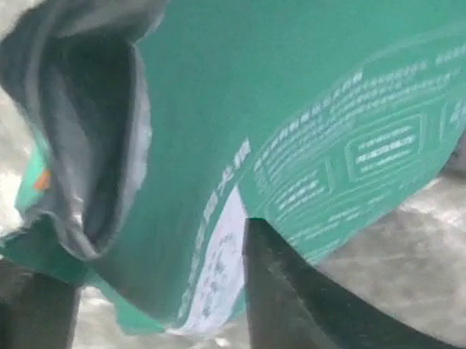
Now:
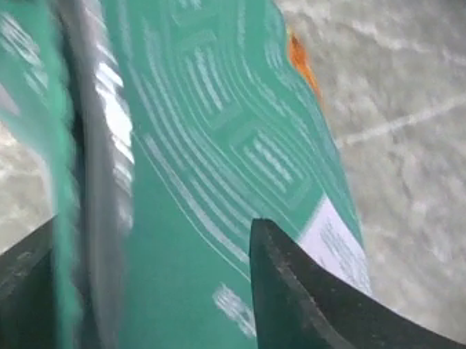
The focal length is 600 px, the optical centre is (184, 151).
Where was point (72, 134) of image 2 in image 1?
moved
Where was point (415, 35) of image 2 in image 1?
out of view
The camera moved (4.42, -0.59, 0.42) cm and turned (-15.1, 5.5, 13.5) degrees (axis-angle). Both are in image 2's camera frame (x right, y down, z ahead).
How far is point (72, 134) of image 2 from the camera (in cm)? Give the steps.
In image 1: it moved, so can't triangulate
Estimated depth ≈ 9.5 cm
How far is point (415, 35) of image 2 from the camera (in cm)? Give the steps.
In image 1: out of view, so can't triangulate
Estimated depth ≈ 45.4 cm
